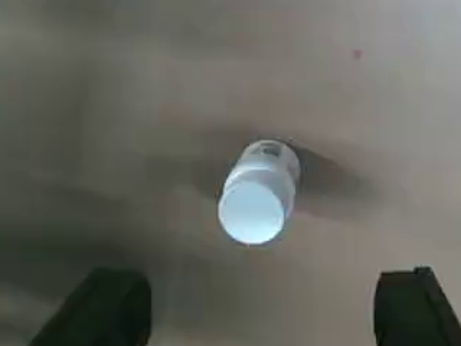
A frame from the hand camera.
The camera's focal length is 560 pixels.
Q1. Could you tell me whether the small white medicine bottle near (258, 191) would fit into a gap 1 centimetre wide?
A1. No

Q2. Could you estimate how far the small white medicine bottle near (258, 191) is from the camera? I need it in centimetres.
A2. Around 24.4 centimetres

